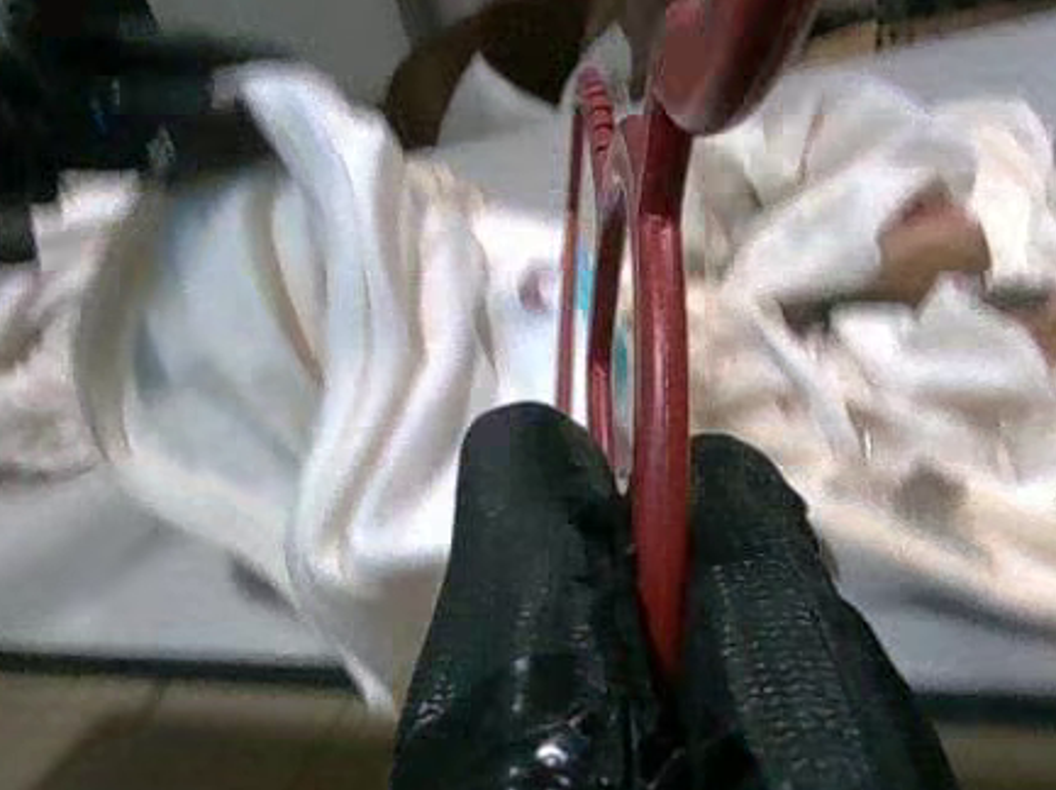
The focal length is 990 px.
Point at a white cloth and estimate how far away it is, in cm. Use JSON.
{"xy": [301, 320], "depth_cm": 29.1}
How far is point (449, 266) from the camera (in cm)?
29.3
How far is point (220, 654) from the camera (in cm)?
32.6
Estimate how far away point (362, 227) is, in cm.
26.7
